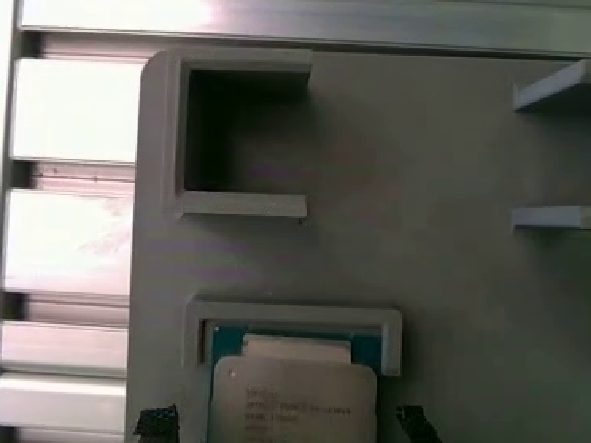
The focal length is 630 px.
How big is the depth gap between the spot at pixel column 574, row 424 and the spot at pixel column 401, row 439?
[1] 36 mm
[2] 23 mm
[1]
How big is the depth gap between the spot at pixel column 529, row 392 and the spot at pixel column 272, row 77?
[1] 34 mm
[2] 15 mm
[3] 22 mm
[1]
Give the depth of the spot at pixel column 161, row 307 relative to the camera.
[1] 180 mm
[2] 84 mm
[1]
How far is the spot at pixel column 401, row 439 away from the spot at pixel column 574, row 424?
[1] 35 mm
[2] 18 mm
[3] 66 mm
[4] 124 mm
[3]
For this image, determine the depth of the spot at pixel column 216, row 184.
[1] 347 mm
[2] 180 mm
[2]
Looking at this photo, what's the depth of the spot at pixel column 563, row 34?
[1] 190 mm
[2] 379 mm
[1]
